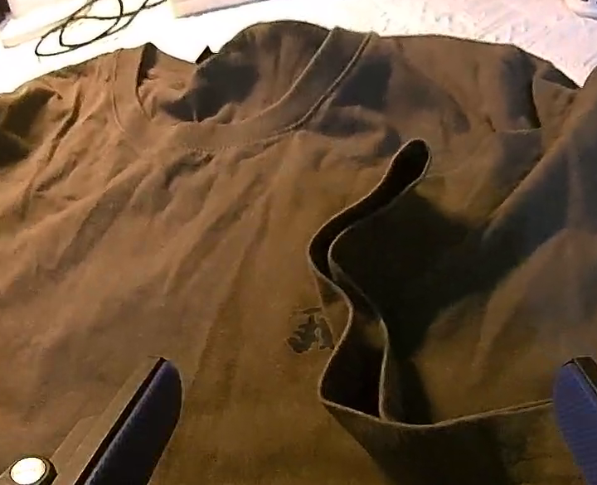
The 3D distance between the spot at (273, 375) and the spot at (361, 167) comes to 10.0 cm.
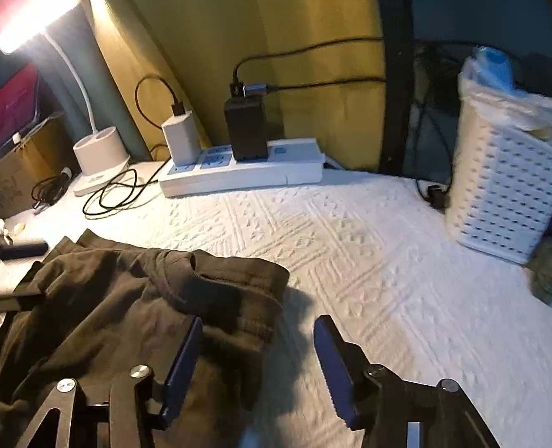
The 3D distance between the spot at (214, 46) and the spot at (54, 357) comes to 33.5 cm.
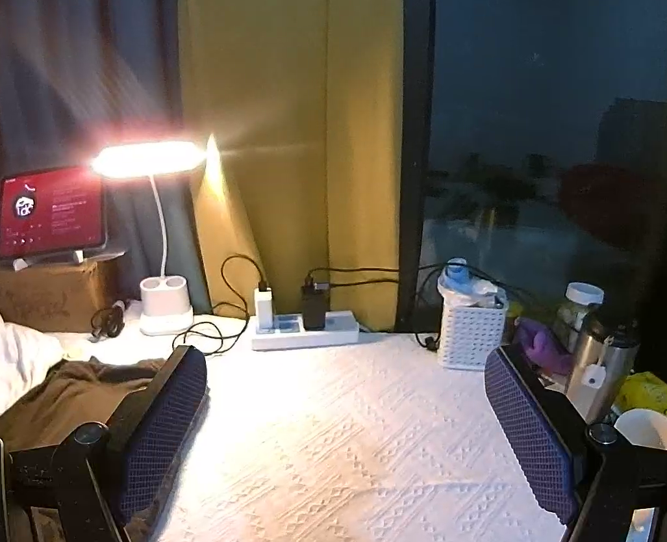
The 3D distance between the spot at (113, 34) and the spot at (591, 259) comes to 92.1 cm.
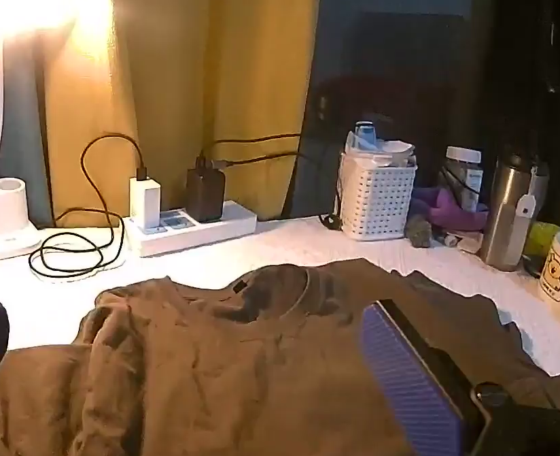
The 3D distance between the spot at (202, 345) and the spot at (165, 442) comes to 11.7 cm.
